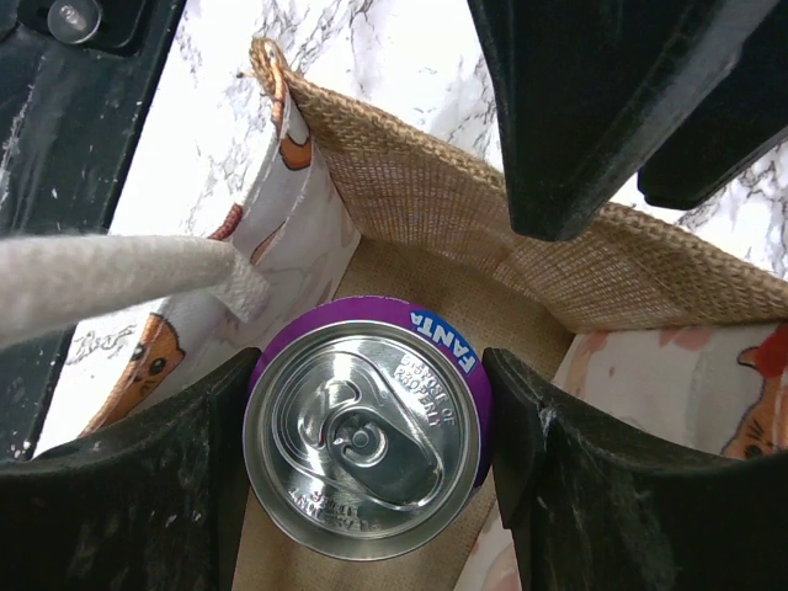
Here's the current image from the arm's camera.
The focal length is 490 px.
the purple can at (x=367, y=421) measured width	5.5 centimeters.
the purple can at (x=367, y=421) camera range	10.8 centimeters.
